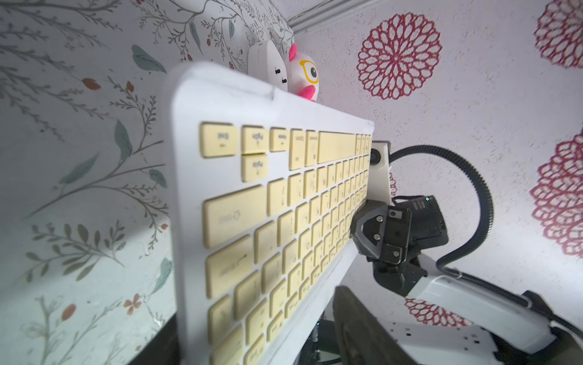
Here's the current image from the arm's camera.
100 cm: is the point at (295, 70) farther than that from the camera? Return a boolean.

False

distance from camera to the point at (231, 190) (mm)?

Looks like 65 mm.

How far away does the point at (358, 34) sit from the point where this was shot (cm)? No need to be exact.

Maybe 61 cm.

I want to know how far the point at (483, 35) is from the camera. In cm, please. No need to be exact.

It's 50 cm away.

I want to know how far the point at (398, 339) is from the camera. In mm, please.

I'd say 427 mm.

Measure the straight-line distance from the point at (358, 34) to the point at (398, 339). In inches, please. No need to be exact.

approx 29 in

